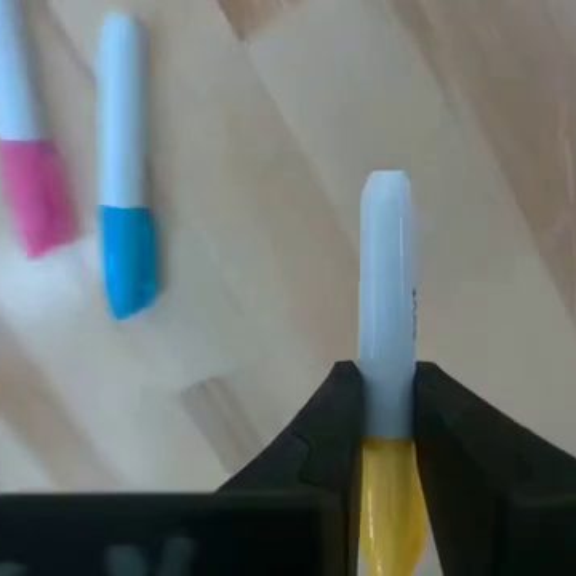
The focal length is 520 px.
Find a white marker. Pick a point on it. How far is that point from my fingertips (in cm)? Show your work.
Where the fingertips would meet: pixel (386, 377), depth ≈ 10.9 cm
White marker: pixel (386, 362), depth ≈ 9.8 cm
Ahead = object depth - fingertip depth = 9.8 - 10.9 = -1.1 cm
Right of the fingertips ≈ -0.1 cm
Down from the fingertips ≈ -0.5 cm
Distance = √(ahead² + right² + down²) = √((-1.1)² + (-0.1)² + (-0.5)²) = 1.2 cm
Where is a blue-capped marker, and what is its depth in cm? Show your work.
Pixel: (127, 216)
Opposite edges: (99, 167), (144, 164)
Span in pixels = √((144 - 99)² + (167 - 164)²) = 45 px
True span ≈ 1.3 cm
Depth = focal length × true span / span in pixels = 520 × 1.3 / 45 = 15.0 cm
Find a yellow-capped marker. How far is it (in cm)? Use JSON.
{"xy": [392, 512], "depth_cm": 9.8}
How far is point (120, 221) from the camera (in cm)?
15.1
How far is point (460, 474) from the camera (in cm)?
7.2
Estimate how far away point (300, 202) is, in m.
0.14
